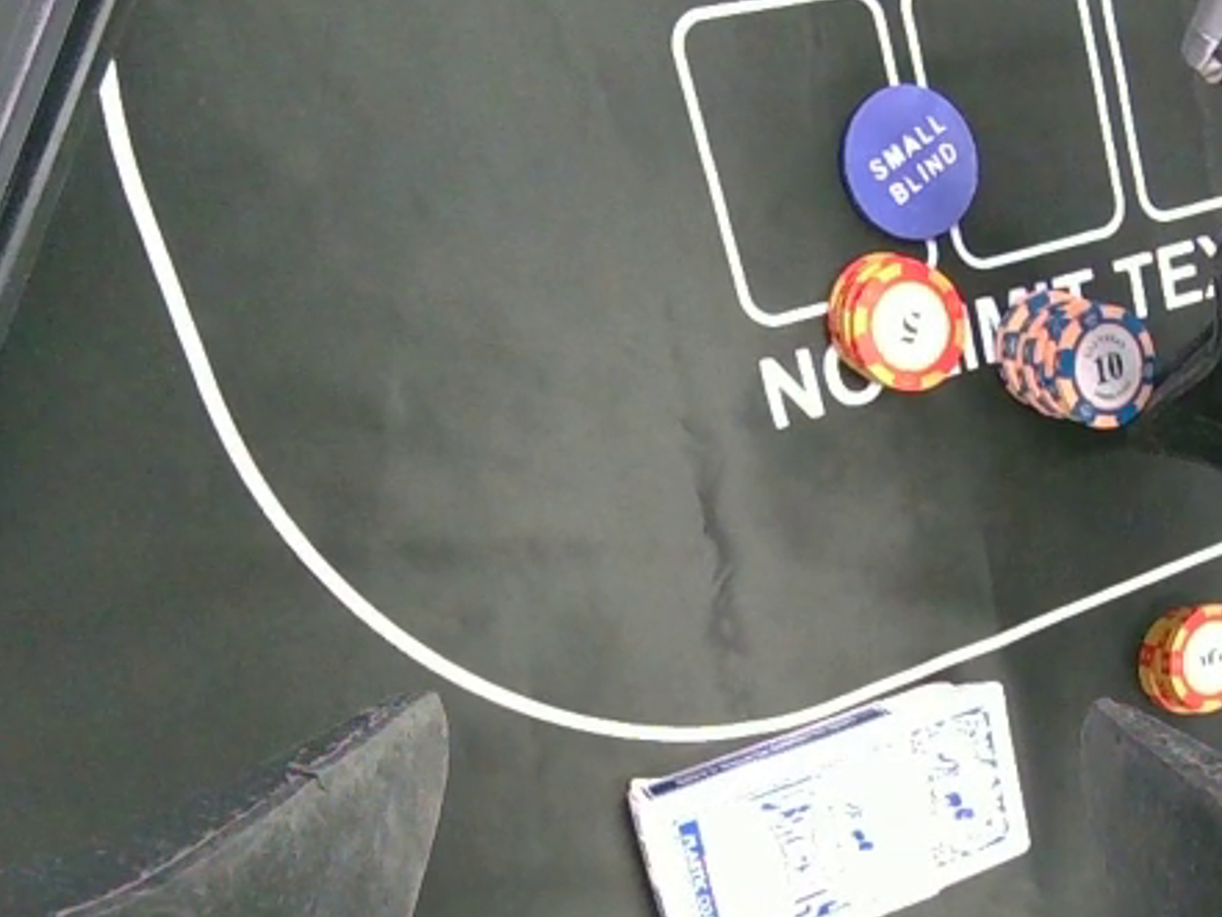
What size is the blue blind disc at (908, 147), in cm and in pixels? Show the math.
True size ≈ 4.8 cm
Edge pixels: (908, 84), (908, 239)
Apparent size = 239 - 84 = 155 px
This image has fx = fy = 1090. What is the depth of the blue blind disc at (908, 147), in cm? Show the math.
Distance = focal length * true size / apparent size = 1090 * 4.8 / 155 = 33.8 cm
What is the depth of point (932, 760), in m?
0.360
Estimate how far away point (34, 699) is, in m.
0.278
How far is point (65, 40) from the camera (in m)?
0.234
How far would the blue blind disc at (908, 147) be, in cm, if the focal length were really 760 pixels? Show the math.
Distance = focal length * true size / apparent size = 760 * 4.8 / 155 = 23.5 cm
